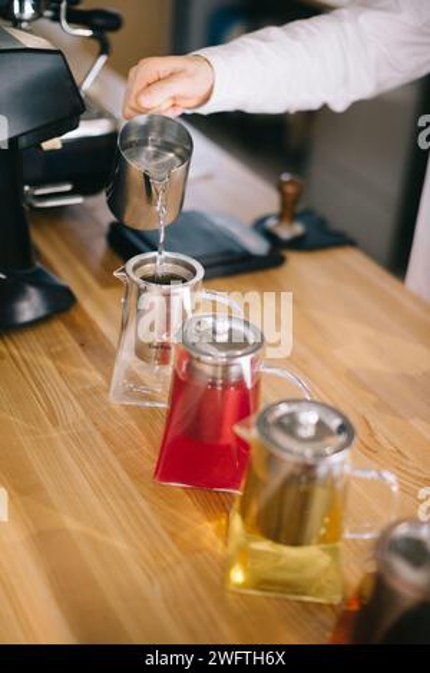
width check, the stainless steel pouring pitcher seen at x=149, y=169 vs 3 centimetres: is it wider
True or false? true
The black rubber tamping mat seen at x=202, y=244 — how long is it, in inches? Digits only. 8.6
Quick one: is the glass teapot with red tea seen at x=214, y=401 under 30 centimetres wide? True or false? true
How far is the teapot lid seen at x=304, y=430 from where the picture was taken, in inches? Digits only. 41.3
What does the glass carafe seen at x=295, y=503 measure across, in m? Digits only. 0.124
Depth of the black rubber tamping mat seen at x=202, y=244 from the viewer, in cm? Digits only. 163.6
